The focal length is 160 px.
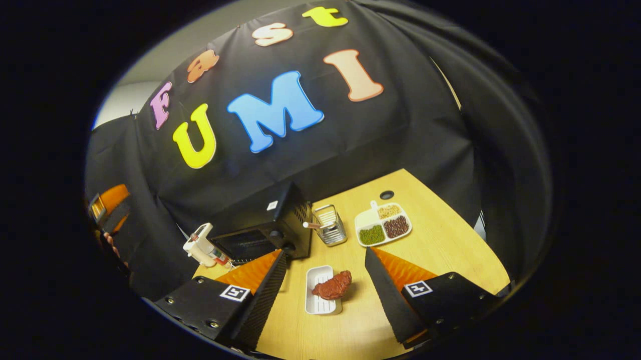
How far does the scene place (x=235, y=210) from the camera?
1.877 ft

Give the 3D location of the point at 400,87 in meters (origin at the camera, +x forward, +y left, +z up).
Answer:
(0.525, -0.348, 0.481)

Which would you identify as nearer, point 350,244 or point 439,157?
point 350,244

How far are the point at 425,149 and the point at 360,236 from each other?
528mm

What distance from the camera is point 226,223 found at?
48.4 cm

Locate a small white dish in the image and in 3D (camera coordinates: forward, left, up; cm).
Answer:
(320, 300), at (27.3, 0.2, -30.2)

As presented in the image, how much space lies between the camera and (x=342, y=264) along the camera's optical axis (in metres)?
0.380

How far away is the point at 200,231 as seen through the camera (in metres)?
0.635

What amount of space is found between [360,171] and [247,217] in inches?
19.58

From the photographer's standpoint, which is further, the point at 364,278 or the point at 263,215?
the point at 263,215

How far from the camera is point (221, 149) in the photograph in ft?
2.052

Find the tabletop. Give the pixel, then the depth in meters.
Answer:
[440, 250], 0.269 meters

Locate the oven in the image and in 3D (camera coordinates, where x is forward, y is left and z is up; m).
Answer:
(260, 225), at (0.388, 0.160, -0.125)

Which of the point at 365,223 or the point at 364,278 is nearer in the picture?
the point at 364,278

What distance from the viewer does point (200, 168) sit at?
25.40 inches

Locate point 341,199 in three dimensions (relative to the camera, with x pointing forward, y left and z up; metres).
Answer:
(0.676, -0.083, -0.079)

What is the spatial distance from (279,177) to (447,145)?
31.31 inches

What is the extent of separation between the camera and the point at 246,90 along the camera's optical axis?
0.533m

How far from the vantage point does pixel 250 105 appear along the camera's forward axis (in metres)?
0.563

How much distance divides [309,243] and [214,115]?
0.747m
